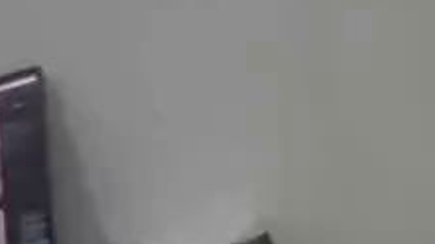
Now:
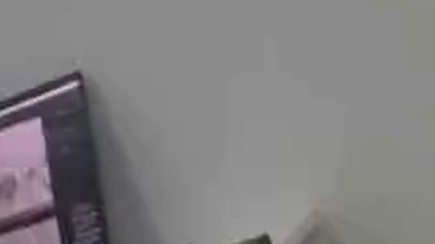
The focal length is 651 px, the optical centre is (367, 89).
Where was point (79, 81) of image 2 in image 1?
[37, 76]
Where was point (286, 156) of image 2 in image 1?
[237, 165]
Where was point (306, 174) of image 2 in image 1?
[255, 184]
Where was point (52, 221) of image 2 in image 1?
out of view
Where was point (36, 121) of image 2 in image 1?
out of view
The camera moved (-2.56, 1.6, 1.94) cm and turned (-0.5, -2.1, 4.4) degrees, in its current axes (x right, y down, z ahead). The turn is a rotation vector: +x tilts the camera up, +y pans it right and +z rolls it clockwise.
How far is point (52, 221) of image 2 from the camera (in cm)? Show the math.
Match in image 1: out of view, so can't triangulate
Estimated depth ≈ 80.5 cm
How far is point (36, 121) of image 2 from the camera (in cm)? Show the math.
Match in image 1: out of view, so can't triangulate
Estimated depth ≈ 83.2 cm
